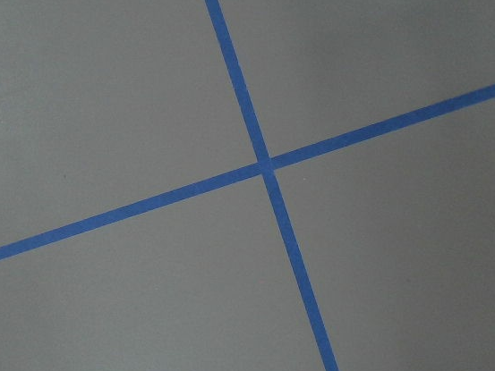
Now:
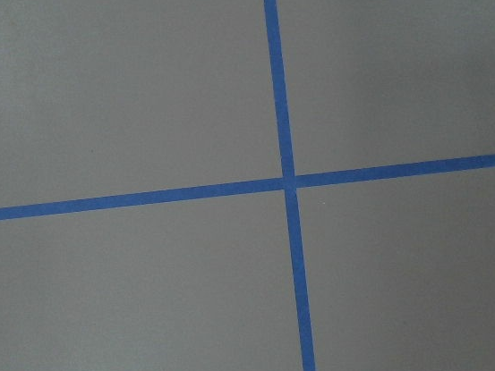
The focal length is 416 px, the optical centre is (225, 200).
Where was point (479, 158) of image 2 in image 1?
[447, 102]
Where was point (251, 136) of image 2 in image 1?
[218, 128]
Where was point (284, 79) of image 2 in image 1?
[238, 64]
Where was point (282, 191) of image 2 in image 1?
[260, 176]
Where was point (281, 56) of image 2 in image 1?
[231, 43]
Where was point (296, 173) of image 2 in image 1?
[270, 155]
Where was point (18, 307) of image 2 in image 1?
[25, 346]
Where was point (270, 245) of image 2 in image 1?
[260, 232]
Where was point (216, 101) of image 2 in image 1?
[176, 101]
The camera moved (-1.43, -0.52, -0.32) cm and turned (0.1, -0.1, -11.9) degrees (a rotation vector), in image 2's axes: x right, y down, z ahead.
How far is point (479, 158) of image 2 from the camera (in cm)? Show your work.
Same point in image 1: (447, 102)
Lens distortion: small
Without the rotation = (447, 102) rotated by (-0.1, 0.1, 11.9) degrees = (463, 151)
Shift in x = 463 − 479 = -16 px
Pixels from centre = 463 − 225 = 238 px
Depth = (focal length × move right − pixels from centre × move ahead) ÷ shift = (416 × (-1.43) − 238 × (-0.32)) ÷ (-16) = (-594.88 − (-76.16)) ÷ (-16) = -518.72 ÷ (-16) = 32.4 cm
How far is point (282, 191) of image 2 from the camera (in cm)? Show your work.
Same point in image 1: (260, 176)
Lens distortion: small
Without the rotation = (260, 176) rotated by (-0.1, 0.1, 11.9) degrees = (265, 185)
Shift in x = 265 − 282 = -17 px
Pixels from centre = 265 − 225 = 40 px
Depth = (focal length × move right − pixels from centre × move ahead) ÷ shift = (416 × (-1.43) − 40 × (-0.32)) ÷ (-17) = (-594.88 − (-12.8)) ÷ (-17) = -582.08 ÷ (-17) = 34.2 cm
